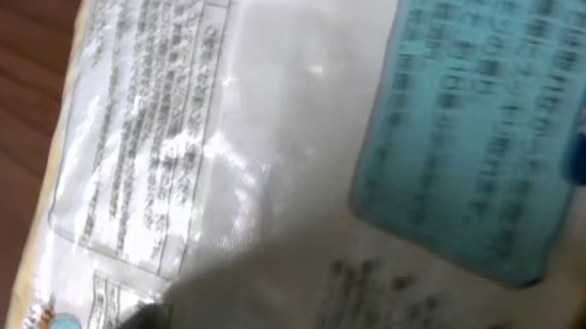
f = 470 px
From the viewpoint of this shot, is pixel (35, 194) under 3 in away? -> No.
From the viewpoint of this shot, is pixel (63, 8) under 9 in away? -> Yes.
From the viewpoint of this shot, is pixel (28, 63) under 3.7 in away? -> No.
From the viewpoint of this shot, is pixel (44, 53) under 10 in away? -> Yes.
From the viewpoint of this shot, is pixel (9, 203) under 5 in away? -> No.
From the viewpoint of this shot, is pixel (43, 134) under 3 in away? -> No.
